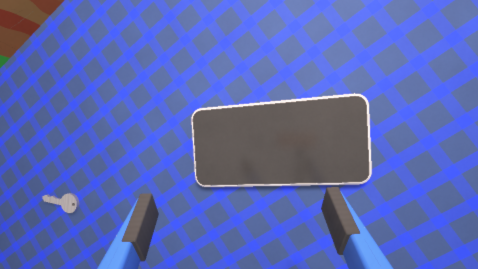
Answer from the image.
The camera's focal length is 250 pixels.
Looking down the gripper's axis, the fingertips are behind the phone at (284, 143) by 10 cm.
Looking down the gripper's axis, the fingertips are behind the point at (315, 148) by 9 cm.
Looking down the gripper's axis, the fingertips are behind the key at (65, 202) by 11 cm.
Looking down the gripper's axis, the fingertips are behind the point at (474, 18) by 13 cm.
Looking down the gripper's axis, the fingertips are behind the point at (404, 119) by 10 cm.
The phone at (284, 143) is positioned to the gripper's right.
